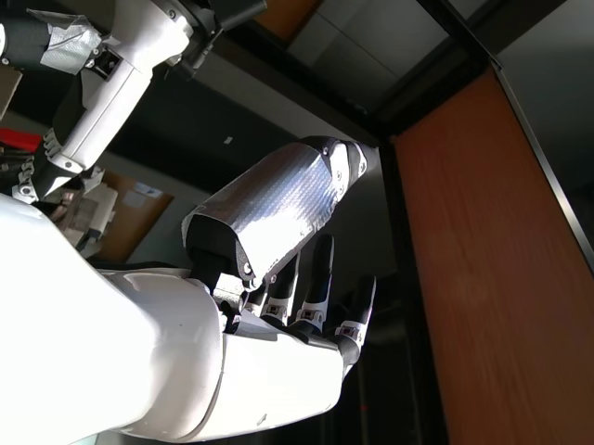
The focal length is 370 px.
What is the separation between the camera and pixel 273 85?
220.9 centimetres

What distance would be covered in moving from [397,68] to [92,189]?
9.711 ft

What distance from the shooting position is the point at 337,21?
2.202 meters

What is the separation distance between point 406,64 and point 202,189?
6.030 feet

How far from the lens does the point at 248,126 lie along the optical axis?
2.636 meters

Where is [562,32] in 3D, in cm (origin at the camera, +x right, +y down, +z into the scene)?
(157.2, -115.3, 215.5)

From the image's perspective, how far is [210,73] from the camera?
2091mm

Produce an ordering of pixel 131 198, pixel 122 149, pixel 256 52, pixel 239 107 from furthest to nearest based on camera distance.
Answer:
pixel 131 198 > pixel 122 149 > pixel 239 107 > pixel 256 52

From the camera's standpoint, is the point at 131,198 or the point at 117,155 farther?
the point at 131,198

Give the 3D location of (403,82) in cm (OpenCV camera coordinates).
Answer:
(72.8, -100.5, 255.1)

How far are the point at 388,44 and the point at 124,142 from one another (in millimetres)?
1973

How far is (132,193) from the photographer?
12.606 ft

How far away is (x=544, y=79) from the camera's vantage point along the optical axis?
7.883ft

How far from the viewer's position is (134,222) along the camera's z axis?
4216 mm

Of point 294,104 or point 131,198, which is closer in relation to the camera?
point 294,104

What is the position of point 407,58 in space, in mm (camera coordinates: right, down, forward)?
(719, -1111, 2408)

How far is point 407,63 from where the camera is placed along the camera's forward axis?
2434 mm

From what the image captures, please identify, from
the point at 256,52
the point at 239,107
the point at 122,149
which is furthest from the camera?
the point at 122,149

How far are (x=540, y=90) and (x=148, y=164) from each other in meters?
2.896

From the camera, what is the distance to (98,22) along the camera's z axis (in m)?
1.839

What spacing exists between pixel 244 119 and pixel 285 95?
1.541ft

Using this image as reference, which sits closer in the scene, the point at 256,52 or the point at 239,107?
the point at 256,52

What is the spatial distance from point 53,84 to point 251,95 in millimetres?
1182
